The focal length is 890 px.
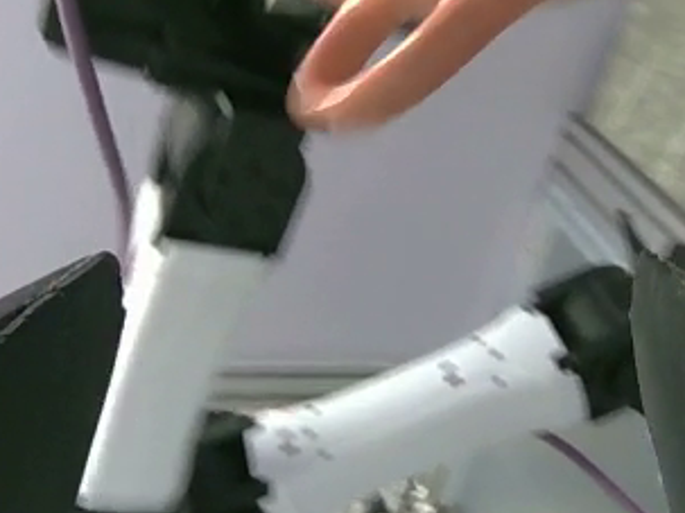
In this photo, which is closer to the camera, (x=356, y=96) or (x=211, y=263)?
(x=356, y=96)

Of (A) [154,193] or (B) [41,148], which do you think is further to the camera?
(B) [41,148]

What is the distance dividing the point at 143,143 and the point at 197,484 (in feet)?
1.026

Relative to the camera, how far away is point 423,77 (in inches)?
6.79

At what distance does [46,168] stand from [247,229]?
15.32 inches

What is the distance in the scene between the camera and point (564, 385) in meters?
0.520

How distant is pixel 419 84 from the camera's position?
0.568ft

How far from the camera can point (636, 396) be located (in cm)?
52.9

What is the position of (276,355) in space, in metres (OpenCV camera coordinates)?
(-0.062, 0.095, 0.886)

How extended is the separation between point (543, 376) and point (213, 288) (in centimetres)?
21.1

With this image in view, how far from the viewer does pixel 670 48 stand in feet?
2.210

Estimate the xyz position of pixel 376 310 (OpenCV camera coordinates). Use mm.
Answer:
(34, 52, 880)

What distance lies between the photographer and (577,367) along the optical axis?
0.514m

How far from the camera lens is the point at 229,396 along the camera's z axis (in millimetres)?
852

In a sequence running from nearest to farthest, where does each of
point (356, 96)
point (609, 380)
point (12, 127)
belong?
point (356, 96) < point (609, 380) < point (12, 127)

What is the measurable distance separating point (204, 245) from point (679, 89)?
1.428 feet

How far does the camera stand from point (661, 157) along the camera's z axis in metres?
0.683

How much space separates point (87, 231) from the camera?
760 millimetres

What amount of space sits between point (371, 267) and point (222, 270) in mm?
448

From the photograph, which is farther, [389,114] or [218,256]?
[218,256]

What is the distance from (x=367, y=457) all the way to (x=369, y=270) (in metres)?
0.341

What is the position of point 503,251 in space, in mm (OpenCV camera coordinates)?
(160, -5, 876)

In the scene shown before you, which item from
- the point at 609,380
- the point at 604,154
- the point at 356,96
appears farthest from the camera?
the point at 604,154
